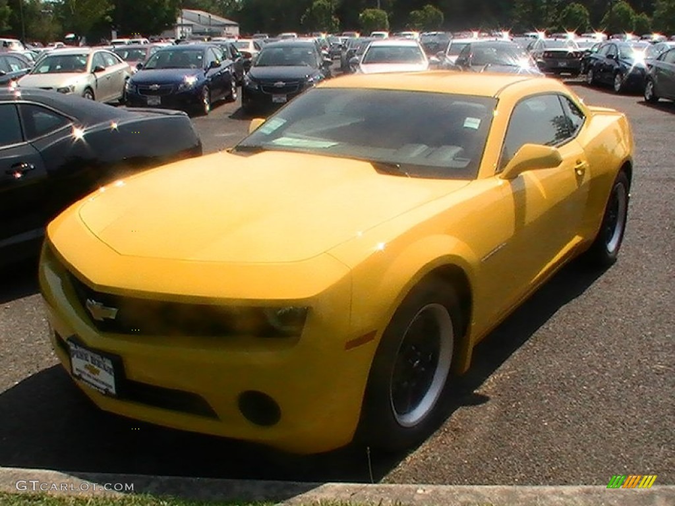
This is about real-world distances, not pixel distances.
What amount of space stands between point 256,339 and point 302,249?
41 cm

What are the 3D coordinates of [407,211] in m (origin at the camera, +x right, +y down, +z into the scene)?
(0.30, -0.18, 3.44)

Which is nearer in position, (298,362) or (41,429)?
(298,362)

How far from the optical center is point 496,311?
3984 millimetres

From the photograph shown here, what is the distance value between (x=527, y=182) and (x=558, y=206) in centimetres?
43

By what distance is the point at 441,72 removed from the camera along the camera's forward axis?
5234 mm

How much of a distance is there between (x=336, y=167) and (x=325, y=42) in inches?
1502

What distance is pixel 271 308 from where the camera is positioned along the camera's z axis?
2801mm

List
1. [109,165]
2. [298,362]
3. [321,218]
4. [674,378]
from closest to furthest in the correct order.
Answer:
[298,362]
[321,218]
[674,378]
[109,165]

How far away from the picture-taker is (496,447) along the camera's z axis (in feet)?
11.4

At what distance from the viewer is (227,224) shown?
330 centimetres

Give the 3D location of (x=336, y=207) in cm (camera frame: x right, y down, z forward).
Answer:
(0, -20, 349)

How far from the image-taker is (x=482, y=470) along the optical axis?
3.29 meters

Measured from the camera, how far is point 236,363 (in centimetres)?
281

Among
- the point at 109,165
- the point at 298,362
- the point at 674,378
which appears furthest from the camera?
the point at 109,165

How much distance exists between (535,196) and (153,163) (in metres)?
3.31

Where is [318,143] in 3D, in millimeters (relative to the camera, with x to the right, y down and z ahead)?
(-108, -629, 4508)

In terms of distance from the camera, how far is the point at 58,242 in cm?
347

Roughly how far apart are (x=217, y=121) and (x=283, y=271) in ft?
44.5

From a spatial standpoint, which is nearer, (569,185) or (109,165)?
(569,185)

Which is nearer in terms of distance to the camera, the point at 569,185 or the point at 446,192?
the point at 446,192

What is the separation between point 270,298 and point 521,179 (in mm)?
1949

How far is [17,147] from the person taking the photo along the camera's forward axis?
5.55m
